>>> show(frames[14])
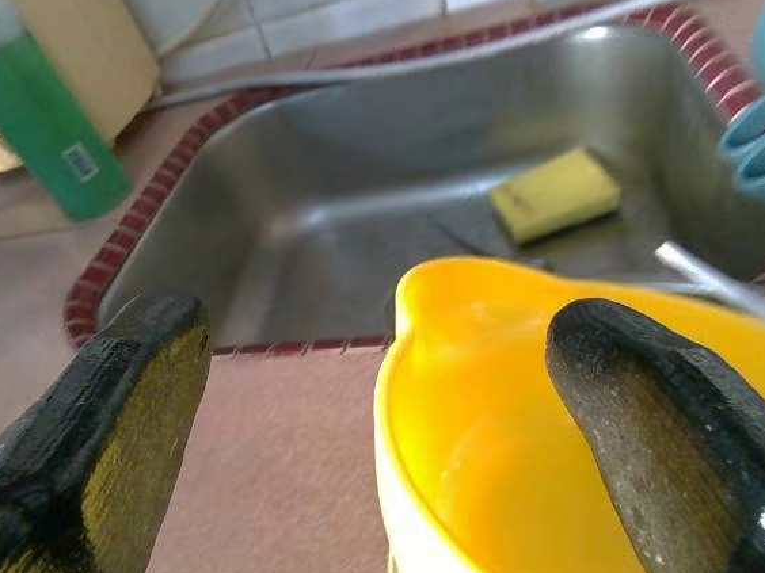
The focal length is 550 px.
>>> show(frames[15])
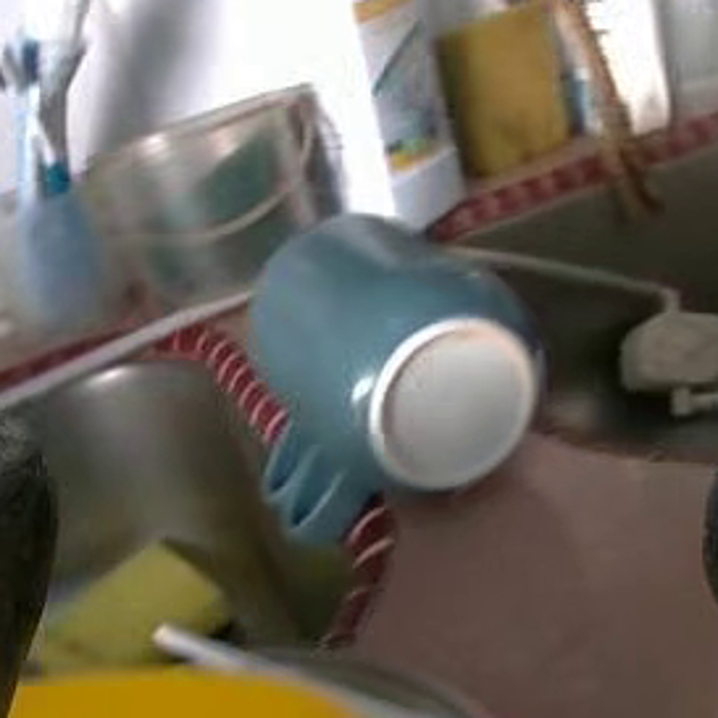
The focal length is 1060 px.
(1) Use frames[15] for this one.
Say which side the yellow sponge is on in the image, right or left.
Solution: Left.
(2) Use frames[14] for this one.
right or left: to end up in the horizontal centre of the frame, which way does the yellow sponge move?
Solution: Left.
